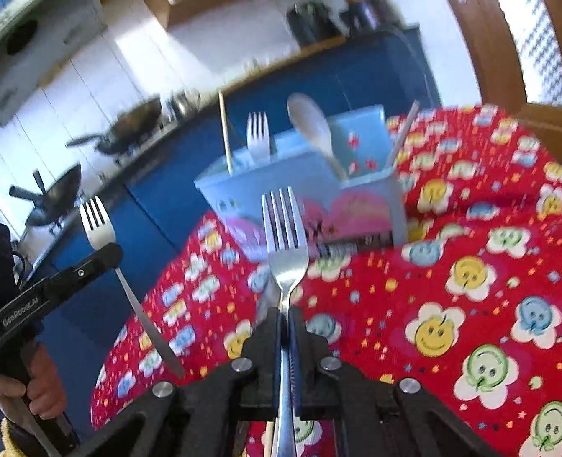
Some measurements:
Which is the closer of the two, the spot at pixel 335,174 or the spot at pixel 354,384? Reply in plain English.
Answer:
Of the spot at pixel 335,174 and the spot at pixel 354,384, nearest the camera position is the spot at pixel 354,384.
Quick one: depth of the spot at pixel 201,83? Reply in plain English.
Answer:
Seen from the camera, the spot at pixel 201,83 lies at a depth of 111.2 centimeters.
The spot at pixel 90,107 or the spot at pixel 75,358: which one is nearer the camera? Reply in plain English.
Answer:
Of the spot at pixel 90,107 and the spot at pixel 75,358, nearest the camera position is the spot at pixel 75,358.
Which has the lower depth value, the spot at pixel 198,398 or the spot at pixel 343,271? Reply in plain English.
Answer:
Of the spot at pixel 198,398 and the spot at pixel 343,271, nearest the camera position is the spot at pixel 198,398.
